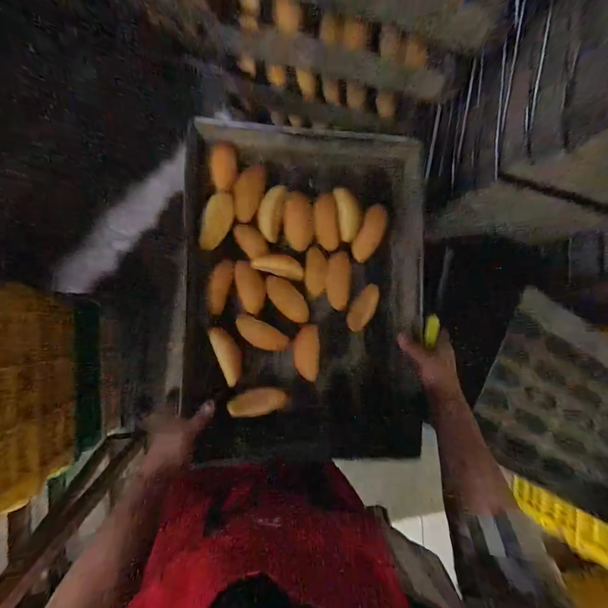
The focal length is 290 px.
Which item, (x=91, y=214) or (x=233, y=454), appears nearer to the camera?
(x=233, y=454)

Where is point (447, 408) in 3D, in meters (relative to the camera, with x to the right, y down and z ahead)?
(0.209, 0.152, 0.427)

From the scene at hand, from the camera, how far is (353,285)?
0.49 meters

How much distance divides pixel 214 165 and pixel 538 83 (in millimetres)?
576

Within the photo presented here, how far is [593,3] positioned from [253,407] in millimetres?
783

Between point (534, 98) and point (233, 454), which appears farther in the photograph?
point (534, 98)

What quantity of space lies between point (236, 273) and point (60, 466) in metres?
0.59

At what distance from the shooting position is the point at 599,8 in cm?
42.2

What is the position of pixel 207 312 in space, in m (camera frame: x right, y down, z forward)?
(-0.150, 0.014, 0.458)

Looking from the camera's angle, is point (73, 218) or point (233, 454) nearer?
point (233, 454)

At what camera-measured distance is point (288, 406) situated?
46.5 centimetres

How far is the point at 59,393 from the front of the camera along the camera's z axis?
0.61 meters

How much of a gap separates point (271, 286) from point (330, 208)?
162 mm

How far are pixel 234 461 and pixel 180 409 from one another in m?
0.11

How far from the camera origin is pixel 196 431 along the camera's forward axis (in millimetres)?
418

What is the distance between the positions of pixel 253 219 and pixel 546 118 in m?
0.52

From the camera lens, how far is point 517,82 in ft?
1.80

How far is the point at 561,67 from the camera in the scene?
475 mm

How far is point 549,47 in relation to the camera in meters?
0.49

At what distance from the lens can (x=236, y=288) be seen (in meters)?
0.47

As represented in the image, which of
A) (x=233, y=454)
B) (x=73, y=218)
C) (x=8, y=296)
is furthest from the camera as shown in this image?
(x=73, y=218)

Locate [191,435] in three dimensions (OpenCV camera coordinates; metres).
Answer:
(-0.159, 0.185, 0.413)

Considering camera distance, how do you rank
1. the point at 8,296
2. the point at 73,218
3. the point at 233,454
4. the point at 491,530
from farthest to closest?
the point at 73,218 → the point at 8,296 → the point at 233,454 → the point at 491,530
